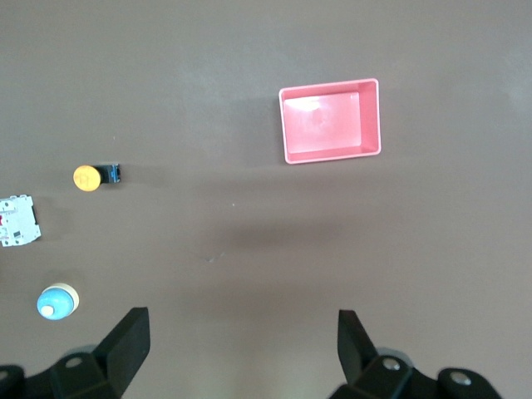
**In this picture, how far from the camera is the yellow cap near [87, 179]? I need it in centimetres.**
48.0 centimeters.

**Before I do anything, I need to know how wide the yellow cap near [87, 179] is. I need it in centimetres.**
4.0 centimeters.

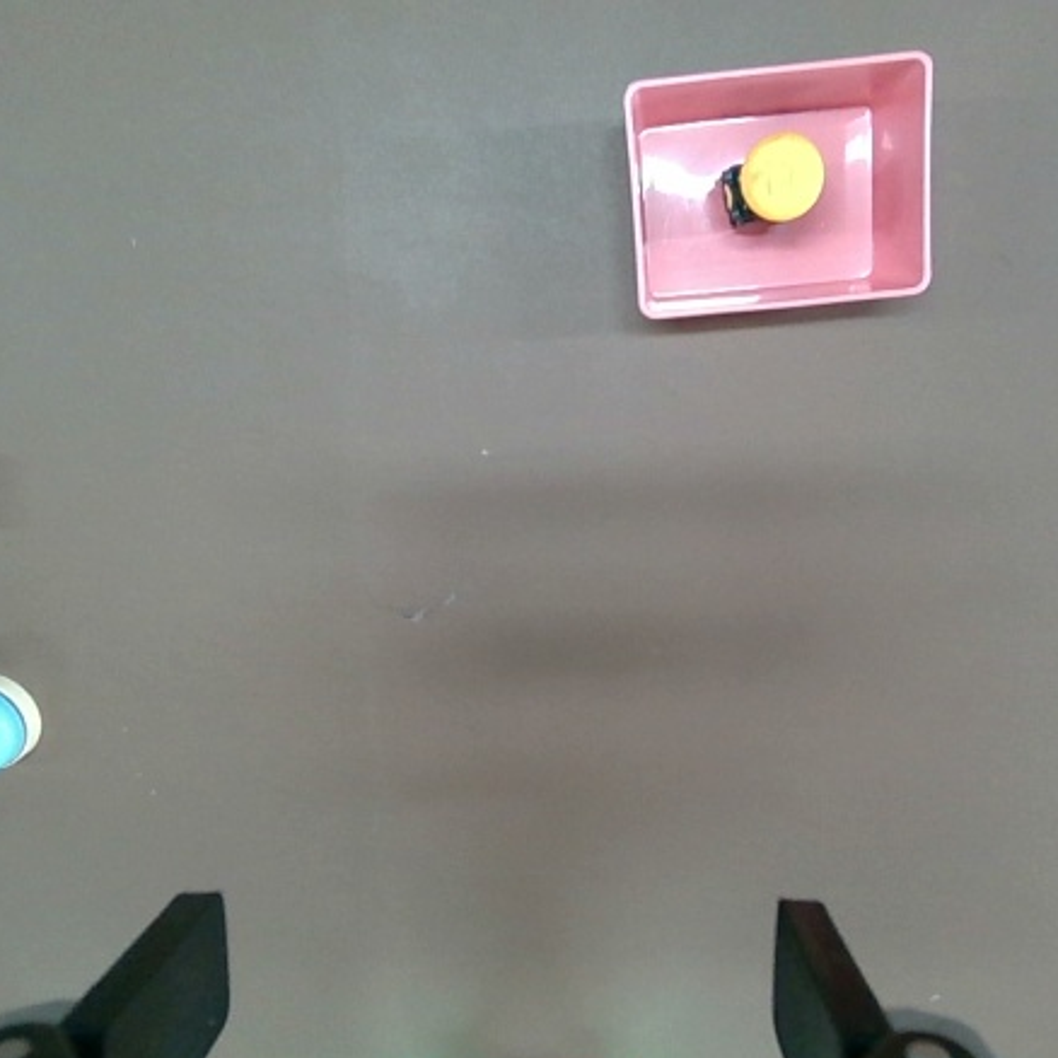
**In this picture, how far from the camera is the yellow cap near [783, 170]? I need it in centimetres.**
43.4 centimeters.

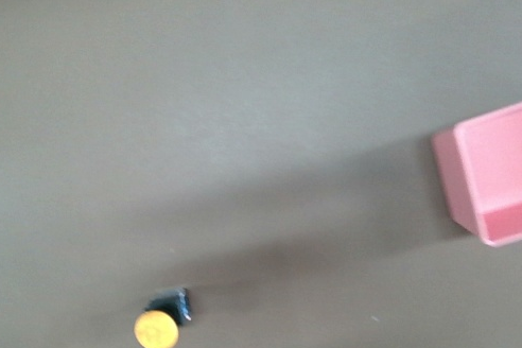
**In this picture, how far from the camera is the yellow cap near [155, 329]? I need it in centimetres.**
38.0 centimeters.

